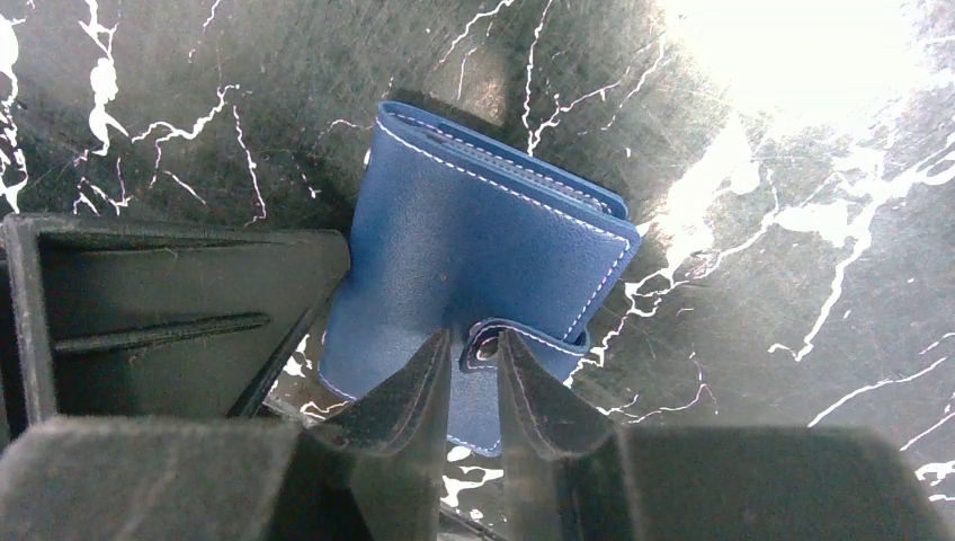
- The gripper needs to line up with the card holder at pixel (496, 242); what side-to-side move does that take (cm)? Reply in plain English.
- I need to move sideways to line up with the card holder, and the move is 1.3 cm right.
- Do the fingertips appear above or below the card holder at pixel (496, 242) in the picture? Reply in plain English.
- In the picture, the fingertips are below the card holder at pixel (496, 242).
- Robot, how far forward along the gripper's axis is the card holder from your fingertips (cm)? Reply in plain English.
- Moving straight along its axis, the tool tip reaches the level of the card holder after 0.9 cm.
